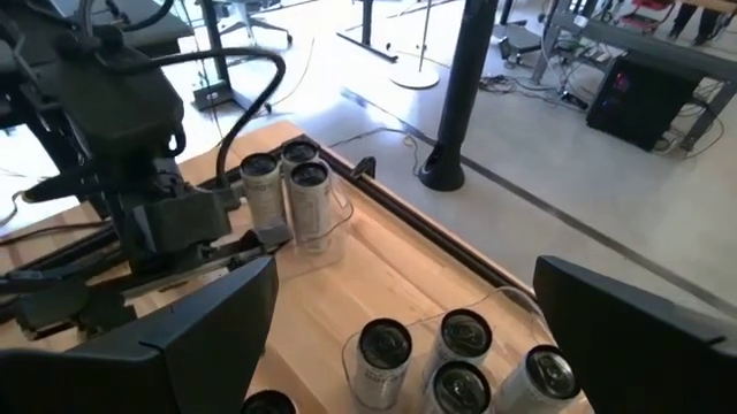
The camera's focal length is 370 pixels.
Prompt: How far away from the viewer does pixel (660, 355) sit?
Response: It's 6.5 centimeters away.

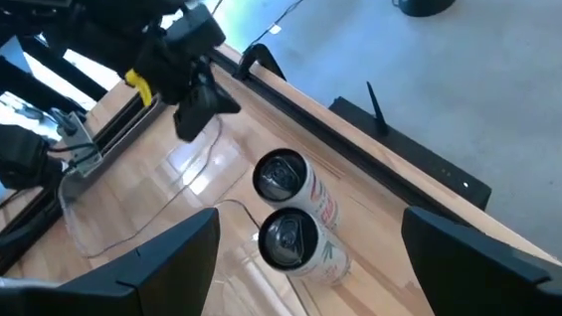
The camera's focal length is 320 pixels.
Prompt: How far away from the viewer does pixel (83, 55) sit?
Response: It's 31.8 centimeters away.

